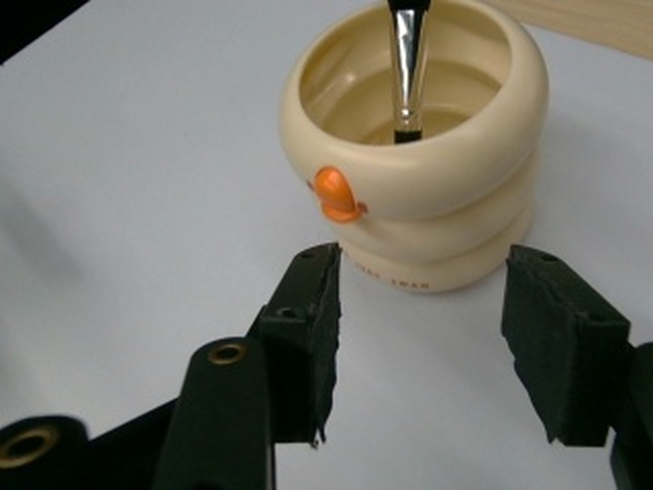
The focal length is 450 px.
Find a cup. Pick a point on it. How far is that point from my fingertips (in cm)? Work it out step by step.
Where the fingertips would meet: at (414, 271), depth ≈ 11.2 cm
Cup: at (425, 199), depth ≈ 14.9 cm
Ahead = object depth − fingertip depth = 14.9 − 11.2 = 3.7 cm
Right of the fingertips ≈ 0.7 cm
Down from the fingertips ≈ -2.2 cm
Distance = √(ahead² + right² + down²) = √(3.7² + 0.7² + (-2.2)²) = 4.4 cm
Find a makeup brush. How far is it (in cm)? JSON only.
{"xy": [407, 25], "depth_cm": 17.1}
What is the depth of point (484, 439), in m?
0.184
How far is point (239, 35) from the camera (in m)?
0.367
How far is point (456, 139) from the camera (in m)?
0.141
